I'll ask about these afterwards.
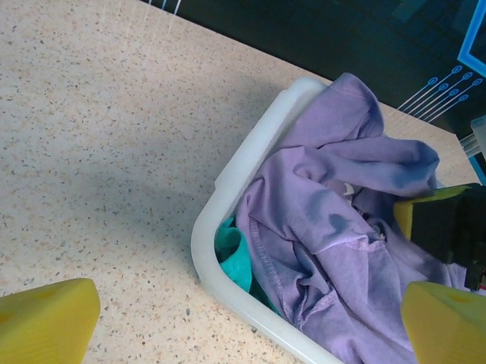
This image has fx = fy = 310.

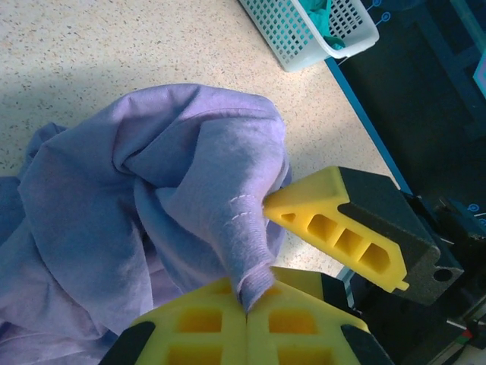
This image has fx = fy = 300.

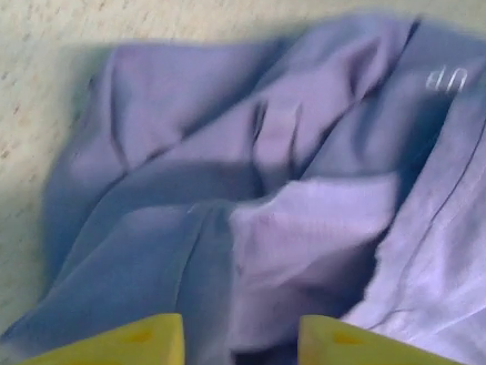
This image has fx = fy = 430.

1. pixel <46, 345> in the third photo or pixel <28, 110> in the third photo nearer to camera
pixel <46, 345> in the third photo
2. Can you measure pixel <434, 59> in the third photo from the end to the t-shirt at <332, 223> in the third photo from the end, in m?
0.497 metres
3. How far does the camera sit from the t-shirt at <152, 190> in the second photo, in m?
0.169 metres
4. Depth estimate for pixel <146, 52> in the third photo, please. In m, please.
0.237 metres
